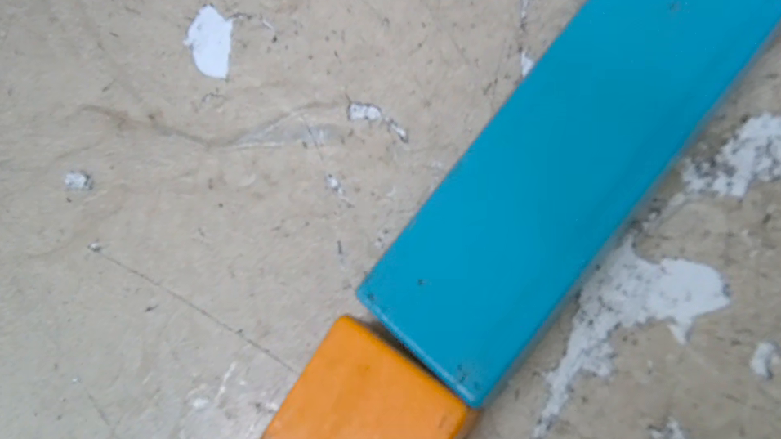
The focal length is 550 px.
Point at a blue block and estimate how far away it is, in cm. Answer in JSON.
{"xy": [595, 126], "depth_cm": 9.5}
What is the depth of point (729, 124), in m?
0.107
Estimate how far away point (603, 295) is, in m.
0.105
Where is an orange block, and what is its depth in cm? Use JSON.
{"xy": [366, 429], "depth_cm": 9.4}
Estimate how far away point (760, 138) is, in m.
0.106
